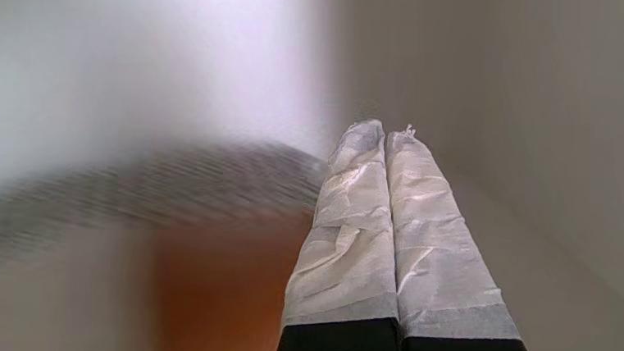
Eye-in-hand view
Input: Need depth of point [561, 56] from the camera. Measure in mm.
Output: approx. 552 millimetres
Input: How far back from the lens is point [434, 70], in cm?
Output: approx. 67.6 centimetres
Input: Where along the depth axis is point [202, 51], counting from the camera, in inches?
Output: approx. 23.3 inches
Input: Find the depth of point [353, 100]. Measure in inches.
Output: approx. 26.4 inches
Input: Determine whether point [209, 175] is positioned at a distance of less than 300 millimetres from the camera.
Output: no
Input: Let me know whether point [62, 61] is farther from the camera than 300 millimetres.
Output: yes
